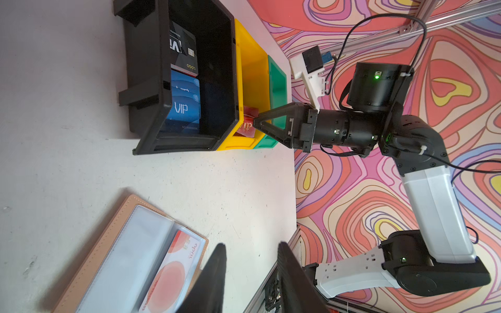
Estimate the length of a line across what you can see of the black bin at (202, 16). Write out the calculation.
True span ≈ 13.1 cm
Edges: (127, 77), (236, 71)
Apparent span = √((236 − 127)² + (77 − 71)²) = 109 px
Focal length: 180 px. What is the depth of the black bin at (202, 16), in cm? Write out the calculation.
Distance from the camera = focal length × true span / apparent span = 180 × 13.1 / 109 = 21.6 cm
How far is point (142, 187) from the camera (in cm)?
21.0
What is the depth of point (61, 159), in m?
0.151
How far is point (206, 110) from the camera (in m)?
0.275
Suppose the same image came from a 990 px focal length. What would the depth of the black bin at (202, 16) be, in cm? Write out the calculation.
Distance from the camera = focal length × true span / apparent span = 990 × 13.1 / 109 = 119.0 cm
